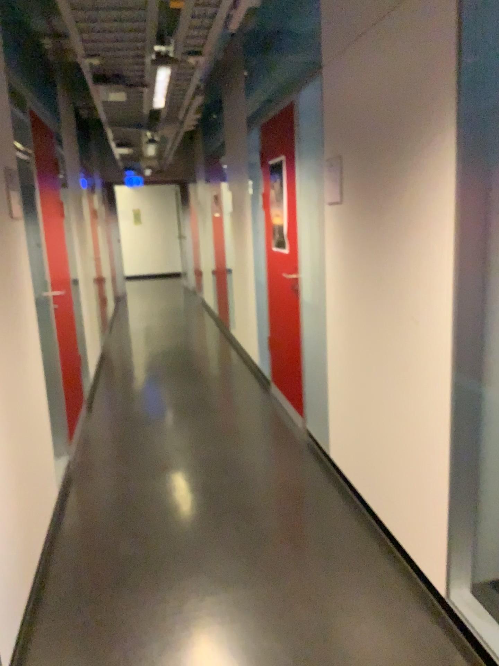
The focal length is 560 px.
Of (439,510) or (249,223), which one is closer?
(439,510)

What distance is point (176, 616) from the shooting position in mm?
2109

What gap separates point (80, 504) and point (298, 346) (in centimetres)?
164

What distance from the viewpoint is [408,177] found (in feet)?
6.53

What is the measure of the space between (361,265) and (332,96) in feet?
2.60

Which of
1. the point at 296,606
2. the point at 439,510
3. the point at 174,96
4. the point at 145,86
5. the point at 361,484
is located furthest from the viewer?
the point at 174,96

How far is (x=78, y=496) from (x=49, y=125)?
2.78 metres

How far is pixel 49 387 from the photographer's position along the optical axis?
3.15 meters

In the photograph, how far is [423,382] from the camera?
2018mm

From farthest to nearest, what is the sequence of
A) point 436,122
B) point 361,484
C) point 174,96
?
1. point 174,96
2. point 361,484
3. point 436,122

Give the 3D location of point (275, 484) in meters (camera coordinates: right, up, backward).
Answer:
(0.15, -0.88, -3.11)

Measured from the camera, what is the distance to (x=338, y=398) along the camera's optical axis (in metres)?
2.97

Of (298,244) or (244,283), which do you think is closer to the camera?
(298,244)

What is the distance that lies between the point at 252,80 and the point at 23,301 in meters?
3.22

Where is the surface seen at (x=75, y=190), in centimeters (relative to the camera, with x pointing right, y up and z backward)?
(-135, 106, -439)

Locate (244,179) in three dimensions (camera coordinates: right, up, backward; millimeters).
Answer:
(-35, 1223, -4703)

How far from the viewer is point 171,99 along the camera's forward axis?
3875mm

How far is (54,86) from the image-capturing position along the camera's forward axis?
434 centimetres

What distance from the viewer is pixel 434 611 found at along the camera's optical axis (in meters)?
2.10

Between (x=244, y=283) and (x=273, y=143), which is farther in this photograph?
(x=244, y=283)

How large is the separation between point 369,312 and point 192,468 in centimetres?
153

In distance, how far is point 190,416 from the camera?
4.19 meters

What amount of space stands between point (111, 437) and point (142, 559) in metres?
1.57
